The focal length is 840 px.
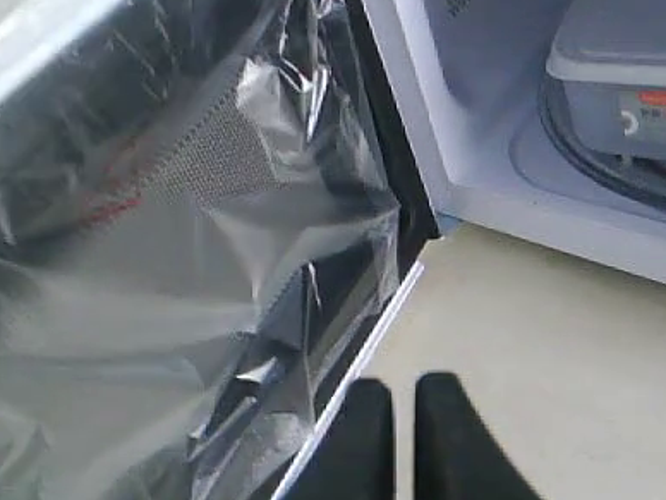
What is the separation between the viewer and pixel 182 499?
0.41m

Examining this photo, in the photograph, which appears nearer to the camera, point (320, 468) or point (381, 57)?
point (320, 468)

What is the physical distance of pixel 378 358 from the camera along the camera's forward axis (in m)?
0.48

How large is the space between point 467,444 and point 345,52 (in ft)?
1.14

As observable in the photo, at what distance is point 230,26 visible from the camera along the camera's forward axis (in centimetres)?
37.2

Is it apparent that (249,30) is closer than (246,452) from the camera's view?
Yes

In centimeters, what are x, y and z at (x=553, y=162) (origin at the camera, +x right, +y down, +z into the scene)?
(12.6, -5.0, 47.3)

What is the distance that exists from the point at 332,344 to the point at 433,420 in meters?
0.38

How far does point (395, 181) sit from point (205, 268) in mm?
128

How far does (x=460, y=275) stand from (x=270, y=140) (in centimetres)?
15.8

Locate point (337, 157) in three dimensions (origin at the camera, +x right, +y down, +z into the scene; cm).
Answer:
(0.2, -4.9, 44.7)

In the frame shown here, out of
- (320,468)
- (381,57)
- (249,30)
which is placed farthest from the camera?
(381,57)

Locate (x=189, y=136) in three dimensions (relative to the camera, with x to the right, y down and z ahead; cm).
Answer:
(-6.3, -5.1, 38.1)

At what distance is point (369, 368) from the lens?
482 mm

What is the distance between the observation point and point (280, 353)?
456mm

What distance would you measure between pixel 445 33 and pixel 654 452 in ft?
0.84

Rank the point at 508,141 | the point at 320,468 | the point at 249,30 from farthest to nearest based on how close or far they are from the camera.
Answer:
the point at 508,141, the point at 249,30, the point at 320,468

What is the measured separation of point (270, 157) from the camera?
0.42 m

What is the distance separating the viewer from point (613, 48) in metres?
0.40

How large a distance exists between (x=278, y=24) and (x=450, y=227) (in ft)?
0.60

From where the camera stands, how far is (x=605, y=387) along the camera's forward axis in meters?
0.42

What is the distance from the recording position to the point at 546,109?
1.582 ft
